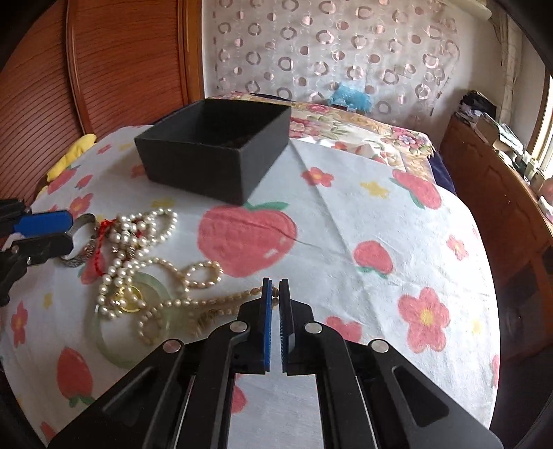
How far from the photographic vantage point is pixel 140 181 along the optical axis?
0.21 meters

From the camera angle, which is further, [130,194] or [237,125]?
[237,125]

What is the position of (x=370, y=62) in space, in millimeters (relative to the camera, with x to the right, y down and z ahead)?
(813, -1459, 1243)

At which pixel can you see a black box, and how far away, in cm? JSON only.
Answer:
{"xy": [214, 159], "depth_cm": 15.3}

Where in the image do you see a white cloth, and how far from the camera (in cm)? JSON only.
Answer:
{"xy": [346, 221], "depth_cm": 17.9}

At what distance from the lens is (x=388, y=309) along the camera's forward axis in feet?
0.42

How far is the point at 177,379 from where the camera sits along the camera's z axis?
0.06m

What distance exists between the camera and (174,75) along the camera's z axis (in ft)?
2.87

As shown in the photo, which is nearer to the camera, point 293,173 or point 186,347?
point 186,347

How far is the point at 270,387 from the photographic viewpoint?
9.7 centimetres

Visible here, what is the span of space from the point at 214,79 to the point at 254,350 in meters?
2.42

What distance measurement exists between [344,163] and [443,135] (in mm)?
2084

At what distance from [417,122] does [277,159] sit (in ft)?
6.51

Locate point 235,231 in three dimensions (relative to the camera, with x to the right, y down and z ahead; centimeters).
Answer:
(-3.2, -0.1, 16.7)

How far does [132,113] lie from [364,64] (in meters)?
1.79

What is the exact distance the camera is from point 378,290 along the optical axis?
0.451 ft

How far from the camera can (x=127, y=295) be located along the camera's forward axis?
0.12 metres

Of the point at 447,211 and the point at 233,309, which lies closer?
the point at 233,309

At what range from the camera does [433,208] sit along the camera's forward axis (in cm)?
20.2
